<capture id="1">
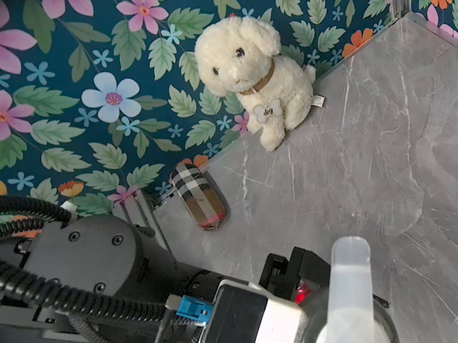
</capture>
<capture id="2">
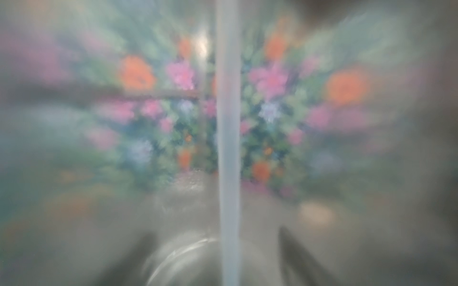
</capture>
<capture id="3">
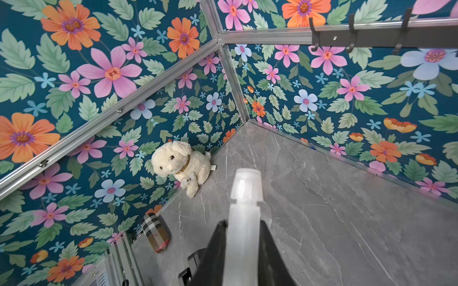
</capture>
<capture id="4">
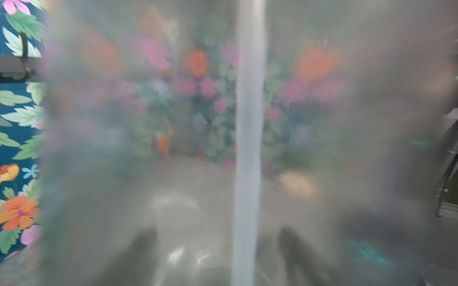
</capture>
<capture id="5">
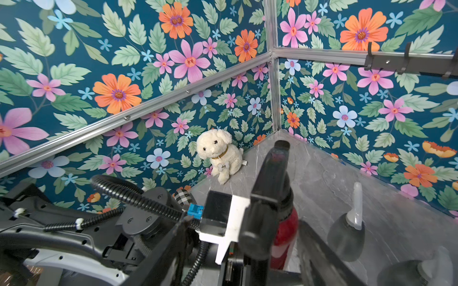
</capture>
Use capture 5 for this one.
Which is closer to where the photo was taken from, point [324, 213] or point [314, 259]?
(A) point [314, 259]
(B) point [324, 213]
(A) point [314, 259]
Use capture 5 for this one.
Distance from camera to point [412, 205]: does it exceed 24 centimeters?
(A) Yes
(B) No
(A) Yes
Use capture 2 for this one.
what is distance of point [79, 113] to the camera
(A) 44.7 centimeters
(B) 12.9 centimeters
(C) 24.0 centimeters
(A) 44.7 centimeters
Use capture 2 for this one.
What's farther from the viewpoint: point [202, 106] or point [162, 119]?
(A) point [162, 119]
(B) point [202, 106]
(B) point [202, 106]
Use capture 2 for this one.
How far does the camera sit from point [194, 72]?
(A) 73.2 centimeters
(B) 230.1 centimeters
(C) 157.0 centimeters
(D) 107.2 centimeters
(A) 73.2 centimeters
